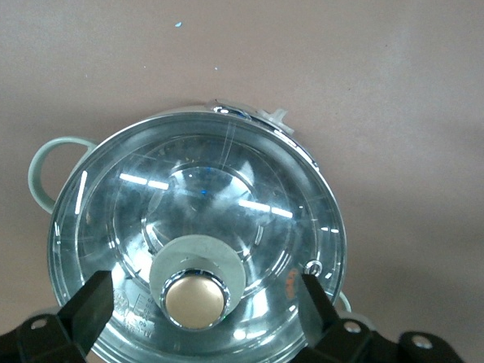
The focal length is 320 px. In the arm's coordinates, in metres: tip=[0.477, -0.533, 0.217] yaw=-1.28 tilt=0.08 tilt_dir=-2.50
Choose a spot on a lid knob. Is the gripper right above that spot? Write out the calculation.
Lid knob: at (194, 298)
Where the gripper would land: (209, 251)
Error right in the picture ≈ -0.009 m
Error up in the picture ≈ -0.022 m
Picture right, in the arm's axes = (cos(yaw), sin(yaw)) = (cos(-1.28), sin(-1.28)) = (0.287, -0.958)
Picture up, in the arm's axes = (-sin(yaw), cos(yaw)) = (0.958, 0.287)
Move = error right × picture right + error up × picture up = -0.009 × (0.287, -0.958) + (-0.022) × (0.958, 0.287) = (-0.024, 0.002) m
Goal = tip + move = (0.477, -0.533) + (-0.024, 0.002) = (0.453, -0.531) m
Distance to move = √((-0.024)² + 0.002²) = 0.024 m
Lined up (within 0.02 m)? 0.024 ≥ 0.02, so no
